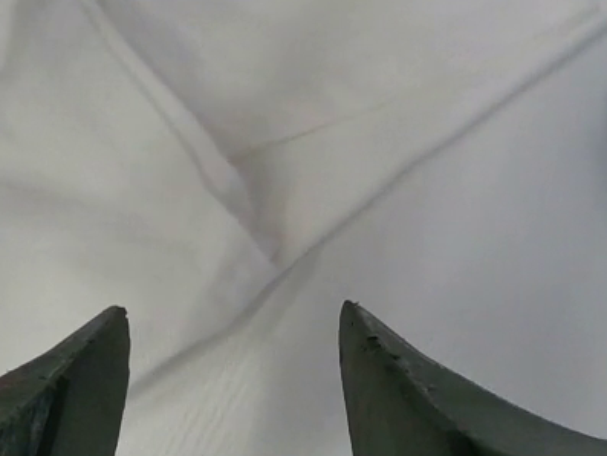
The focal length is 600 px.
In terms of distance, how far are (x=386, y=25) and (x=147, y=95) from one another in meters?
0.120

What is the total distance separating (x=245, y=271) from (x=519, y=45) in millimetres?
165

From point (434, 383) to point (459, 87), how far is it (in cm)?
21.2

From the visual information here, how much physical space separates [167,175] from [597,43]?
8.18 inches

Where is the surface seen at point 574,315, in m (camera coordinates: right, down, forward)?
(0.113, 0.037, 0.260)

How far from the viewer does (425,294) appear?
264 millimetres

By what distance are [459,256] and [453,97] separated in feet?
0.244

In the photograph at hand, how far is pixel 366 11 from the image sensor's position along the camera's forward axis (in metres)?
0.295

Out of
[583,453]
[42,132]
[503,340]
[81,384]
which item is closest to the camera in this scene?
[583,453]

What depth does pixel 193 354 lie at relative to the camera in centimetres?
26.1

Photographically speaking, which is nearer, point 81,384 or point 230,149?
point 81,384

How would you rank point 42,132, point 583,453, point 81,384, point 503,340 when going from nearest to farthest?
point 583,453
point 81,384
point 503,340
point 42,132

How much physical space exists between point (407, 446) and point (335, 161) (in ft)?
0.648

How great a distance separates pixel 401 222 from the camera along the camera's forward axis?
10.67 inches

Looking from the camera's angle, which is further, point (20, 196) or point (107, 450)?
point (20, 196)

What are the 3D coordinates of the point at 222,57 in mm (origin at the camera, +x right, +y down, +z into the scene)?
(-40, -83, 292)

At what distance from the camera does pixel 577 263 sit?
0.265 m

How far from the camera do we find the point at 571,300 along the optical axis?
0.262m

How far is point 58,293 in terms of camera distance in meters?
0.268

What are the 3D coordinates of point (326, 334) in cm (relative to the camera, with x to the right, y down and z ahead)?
(1.0, 4.6, 26.1)

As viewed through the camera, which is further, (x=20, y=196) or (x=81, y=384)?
(x=20, y=196)

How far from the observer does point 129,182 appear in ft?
0.917

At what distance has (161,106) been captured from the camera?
0.288m
